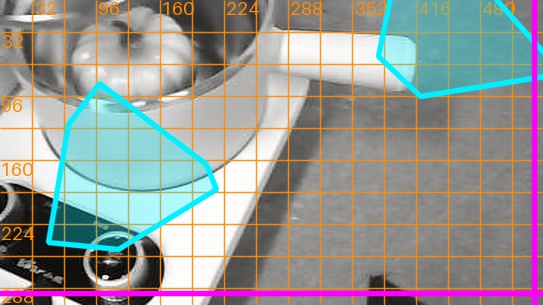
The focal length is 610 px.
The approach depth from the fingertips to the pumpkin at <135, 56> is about 26.5 centimeters.
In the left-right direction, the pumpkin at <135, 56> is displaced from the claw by 4.4 centimeters left.
